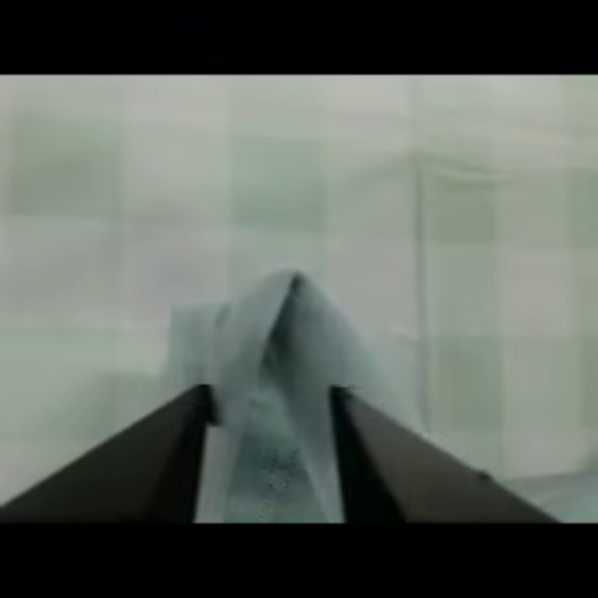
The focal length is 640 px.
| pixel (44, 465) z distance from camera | 217 millimeters |
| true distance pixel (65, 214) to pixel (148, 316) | 47 millimeters |
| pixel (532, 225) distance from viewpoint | 285 millimeters |
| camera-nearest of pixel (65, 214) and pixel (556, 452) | Pixel (65, 214) |
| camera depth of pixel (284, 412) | 241 millimeters |
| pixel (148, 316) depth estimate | 234 millimeters |
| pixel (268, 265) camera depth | 249 millimeters |
